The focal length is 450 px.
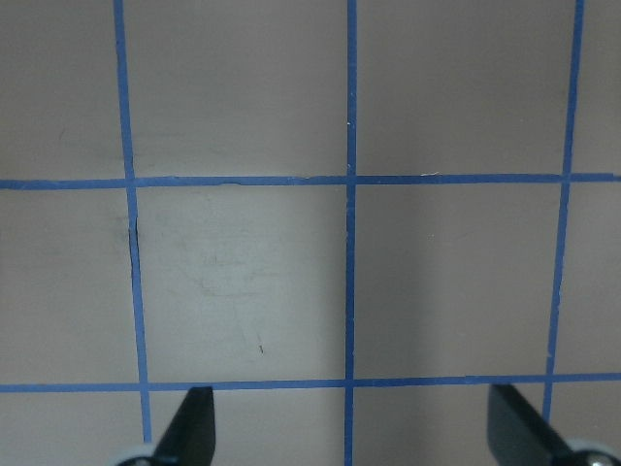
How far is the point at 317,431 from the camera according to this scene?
53.9cm

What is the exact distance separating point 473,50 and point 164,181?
1.179 ft

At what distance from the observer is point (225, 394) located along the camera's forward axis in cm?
52.9

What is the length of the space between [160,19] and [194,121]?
0.11 metres

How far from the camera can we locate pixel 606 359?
1.758 ft

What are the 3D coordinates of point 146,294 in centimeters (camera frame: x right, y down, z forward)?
(-19.1, 7.1, 50.7)

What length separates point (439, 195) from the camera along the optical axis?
50.0cm

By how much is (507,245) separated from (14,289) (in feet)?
1.84

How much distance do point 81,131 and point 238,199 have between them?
0.18 metres

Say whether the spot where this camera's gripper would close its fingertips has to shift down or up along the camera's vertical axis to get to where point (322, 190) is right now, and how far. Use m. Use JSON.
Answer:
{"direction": "up", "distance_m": 0.104}

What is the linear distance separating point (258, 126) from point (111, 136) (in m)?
0.16

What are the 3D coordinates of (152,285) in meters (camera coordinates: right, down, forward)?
(-0.183, 0.061, 0.506)

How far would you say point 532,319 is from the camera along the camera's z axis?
52.5 centimetres

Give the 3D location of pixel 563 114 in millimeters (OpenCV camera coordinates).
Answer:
(272, -129, 490)

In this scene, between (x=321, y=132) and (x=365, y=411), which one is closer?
(x=321, y=132)

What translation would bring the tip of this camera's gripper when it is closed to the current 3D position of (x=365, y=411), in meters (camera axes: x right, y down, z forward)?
(0.049, 0.156, 0.376)

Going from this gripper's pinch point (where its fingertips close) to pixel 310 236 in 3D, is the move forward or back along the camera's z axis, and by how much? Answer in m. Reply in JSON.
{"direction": "forward", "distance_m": 0.342}

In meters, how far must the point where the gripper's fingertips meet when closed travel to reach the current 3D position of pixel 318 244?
0.35

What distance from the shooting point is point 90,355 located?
20.33 inches

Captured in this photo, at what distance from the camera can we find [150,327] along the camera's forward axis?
0.51m

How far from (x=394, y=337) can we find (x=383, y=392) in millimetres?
70

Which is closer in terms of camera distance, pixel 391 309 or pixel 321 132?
pixel 321 132

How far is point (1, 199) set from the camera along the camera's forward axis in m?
0.49

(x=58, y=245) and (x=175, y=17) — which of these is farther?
(x=58, y=245)

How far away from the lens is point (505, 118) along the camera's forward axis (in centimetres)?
48.9
